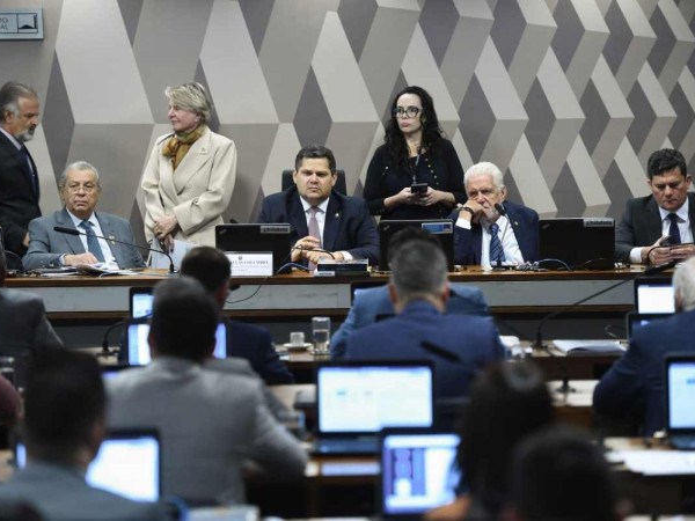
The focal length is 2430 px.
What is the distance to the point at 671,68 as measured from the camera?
1920 cm

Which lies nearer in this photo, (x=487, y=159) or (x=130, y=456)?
(x=130, y=456)

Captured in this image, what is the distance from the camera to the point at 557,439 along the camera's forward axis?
325cm

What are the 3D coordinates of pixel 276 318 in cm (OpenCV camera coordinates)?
(-39, 32, 1324)

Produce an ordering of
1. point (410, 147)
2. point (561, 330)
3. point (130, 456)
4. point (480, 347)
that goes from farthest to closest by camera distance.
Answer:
point (410, 147) > point (561, 330) > point (480, 347) > point (130, 456)

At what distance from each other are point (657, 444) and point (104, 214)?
7462mm

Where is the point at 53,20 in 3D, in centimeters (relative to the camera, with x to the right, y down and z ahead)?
(-209, -171, 1728)

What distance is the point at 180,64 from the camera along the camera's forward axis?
17.5 meters

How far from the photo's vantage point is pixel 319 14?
17.7 meters

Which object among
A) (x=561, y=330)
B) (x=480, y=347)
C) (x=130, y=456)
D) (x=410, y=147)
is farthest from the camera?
(x=410, y=147)

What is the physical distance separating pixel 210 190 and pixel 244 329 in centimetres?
705

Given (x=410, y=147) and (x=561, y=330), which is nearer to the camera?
(x=561, y=330)

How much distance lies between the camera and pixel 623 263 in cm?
1424

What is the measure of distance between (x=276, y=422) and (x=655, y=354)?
2.01m

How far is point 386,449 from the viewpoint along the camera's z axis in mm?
5899

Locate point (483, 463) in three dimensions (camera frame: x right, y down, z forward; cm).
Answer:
(24, 35, 422)

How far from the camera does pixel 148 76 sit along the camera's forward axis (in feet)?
57.1

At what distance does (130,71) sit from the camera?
1741 cm

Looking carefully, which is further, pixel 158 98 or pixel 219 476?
pixel 158 98

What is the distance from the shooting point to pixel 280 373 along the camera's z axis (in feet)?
30.6

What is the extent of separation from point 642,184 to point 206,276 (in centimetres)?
1074

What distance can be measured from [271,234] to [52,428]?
865cm

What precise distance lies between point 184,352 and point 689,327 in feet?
7.59
